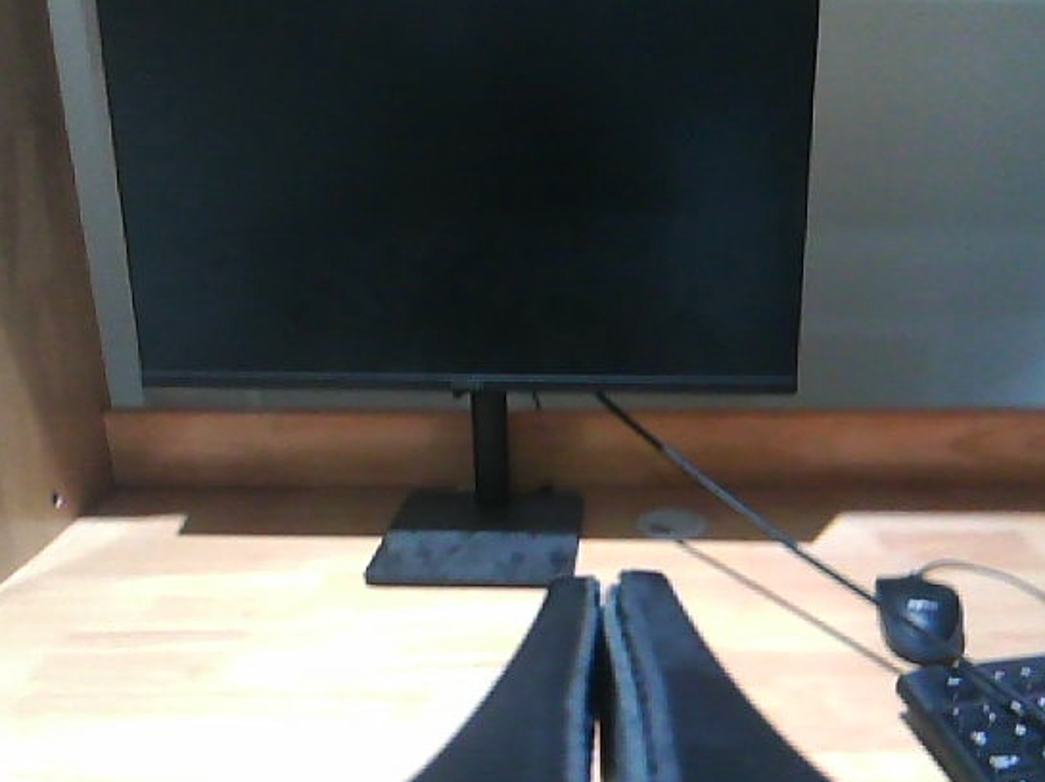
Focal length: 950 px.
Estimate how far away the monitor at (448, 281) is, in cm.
73.6
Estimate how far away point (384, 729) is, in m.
0.606
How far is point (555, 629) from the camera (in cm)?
9.8
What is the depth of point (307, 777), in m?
0.565
